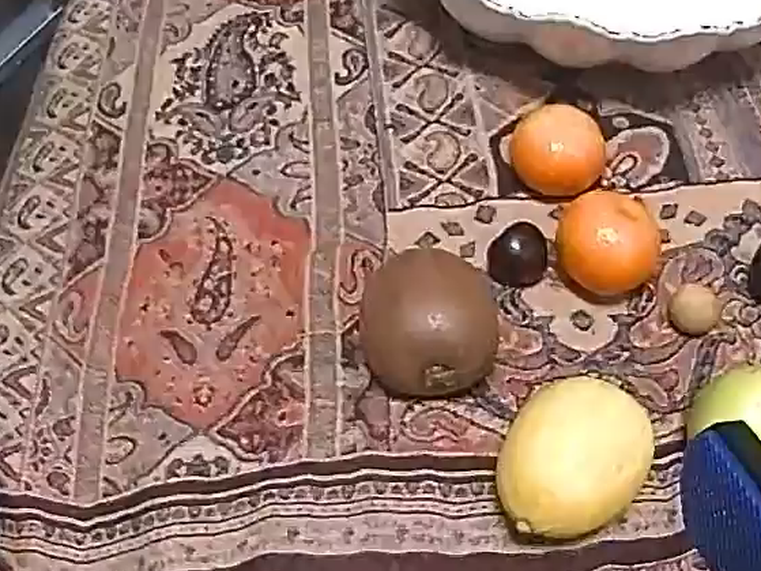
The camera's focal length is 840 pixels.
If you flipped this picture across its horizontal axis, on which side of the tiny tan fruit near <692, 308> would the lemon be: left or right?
Left.

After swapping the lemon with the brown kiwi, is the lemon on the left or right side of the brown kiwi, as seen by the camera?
Left.

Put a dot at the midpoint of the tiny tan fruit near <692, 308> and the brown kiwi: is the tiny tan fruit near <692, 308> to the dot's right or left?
Right.

